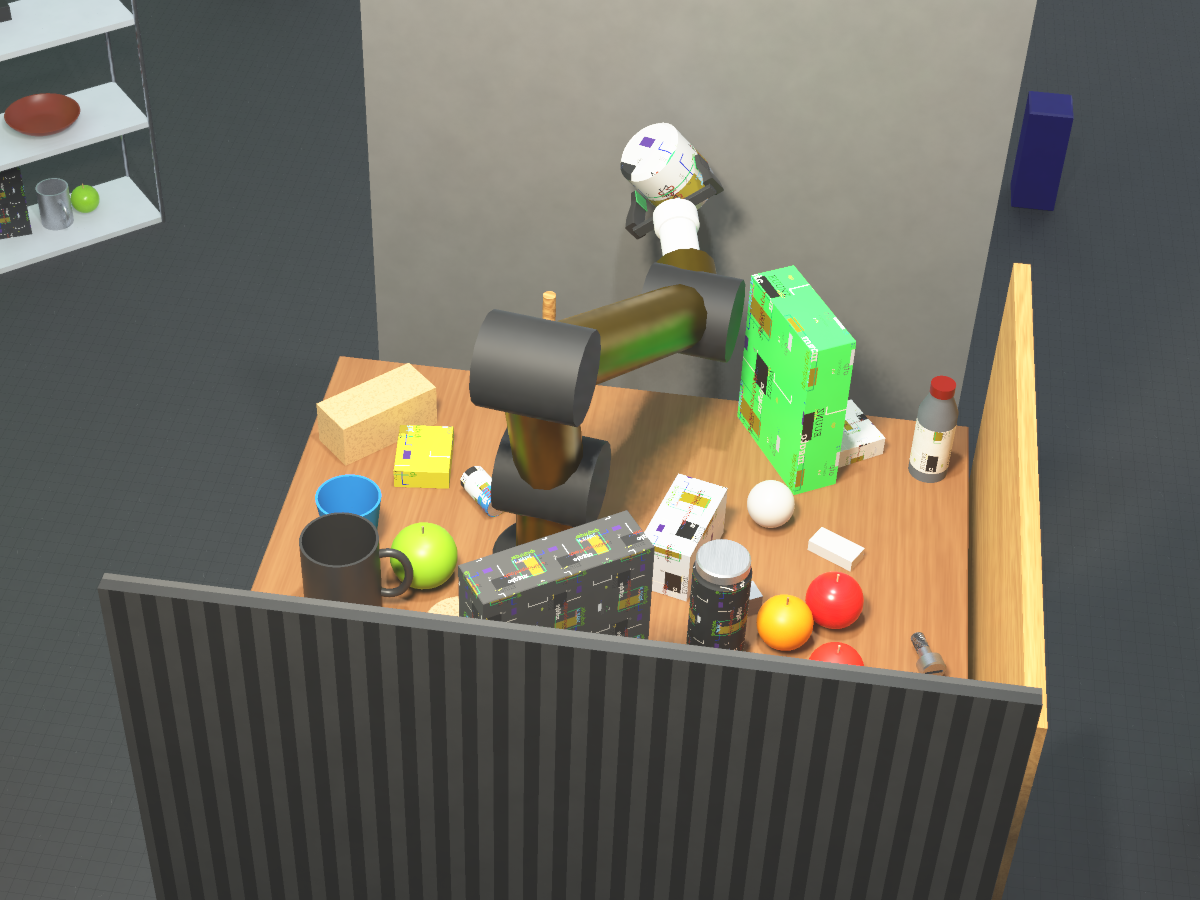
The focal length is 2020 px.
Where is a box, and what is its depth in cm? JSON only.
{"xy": [684, 532], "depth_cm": 229.7}
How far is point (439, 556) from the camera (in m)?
2.28
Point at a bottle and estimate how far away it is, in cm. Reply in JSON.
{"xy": [934, 432], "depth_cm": 242.9}
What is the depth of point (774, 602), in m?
2.24
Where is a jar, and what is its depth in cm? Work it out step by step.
Pixel: (720, 595)
Endpoints: (691, 590), (749, 597)
Size in pixels = √((749 - 691)² + (597 - 590)²) = 58 px
Physical size ≈ 6.3 cm
Depth = focal length · physical size / size in pixels = 2020 · 6.3 / 58 = 219.4 cm
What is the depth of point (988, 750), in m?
1.78
